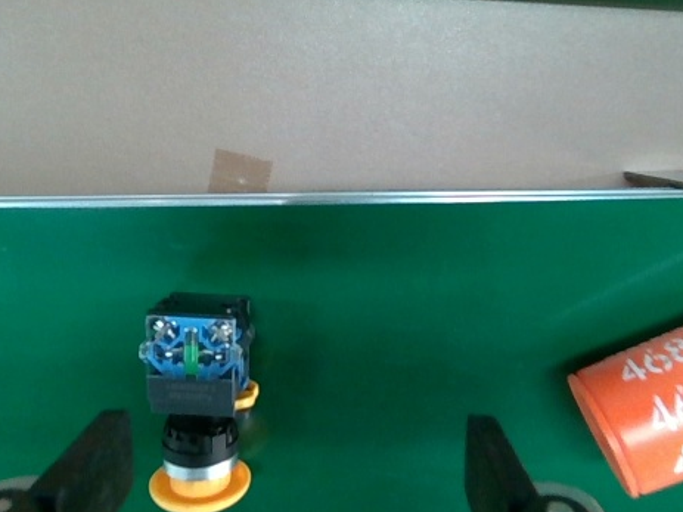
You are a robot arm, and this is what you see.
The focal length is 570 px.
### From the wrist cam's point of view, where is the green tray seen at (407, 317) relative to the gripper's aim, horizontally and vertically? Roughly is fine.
37 mm right, then 15 mm up

